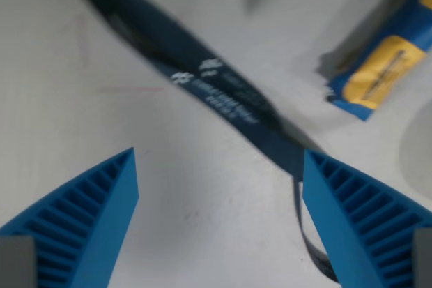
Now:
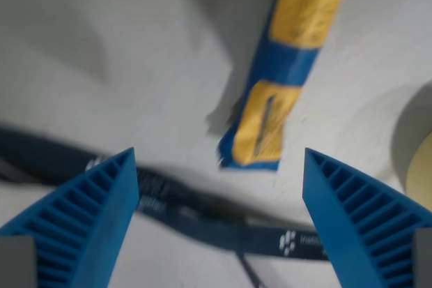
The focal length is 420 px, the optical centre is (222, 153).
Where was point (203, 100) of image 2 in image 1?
[326, 39]
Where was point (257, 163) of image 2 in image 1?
[359, 106]
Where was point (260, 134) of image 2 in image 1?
[377, 81]
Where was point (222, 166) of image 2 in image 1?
[328, 99]
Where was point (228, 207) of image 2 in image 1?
[301, 143]
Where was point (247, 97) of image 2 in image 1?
[375, 46]
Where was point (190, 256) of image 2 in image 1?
[250, 176]
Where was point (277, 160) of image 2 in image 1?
[372, 111]
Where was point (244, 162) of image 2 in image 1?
[351, 101]
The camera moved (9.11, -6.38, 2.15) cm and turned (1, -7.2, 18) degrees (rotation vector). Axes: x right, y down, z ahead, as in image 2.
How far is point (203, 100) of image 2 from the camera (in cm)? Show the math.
Match in image 1: (326, 39)
Lens distortion: small
With the camera's turn undone = (326, 39) rotated by (-1, 7.2, -18) degrees = (341, 7)
Shift in x = 341 - 203 = 138 px
Pixels from centre = 341 - 222 = 119 px
Depth = (focal length × move right - pixels from centre × move ahead) / shift = (420 × 9.11 - 119 × 2.15) / 138 = (3826.2 - 255.85) / 138 = 3570.35 / 138 = 25.9 cm
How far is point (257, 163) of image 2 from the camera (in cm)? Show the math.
Match in image 1: (359, 106)
Lens distortion: small
With the camera's turn undone = (359, 106) rotated by (-1, 7.2, -18) degrees = (397, 61)
Shift in x = 397 - 257 = 140 px
Pixels from centre = 397 - 222 = 175 px
Depth = (focal length × move right - pixels from centre × move ahead) / shift = (420 × 9.11 - 175 × 2.15) / 140 = (3826.2 - 376.25) / 140 = 3449.95 / 140 = 24.6 cm
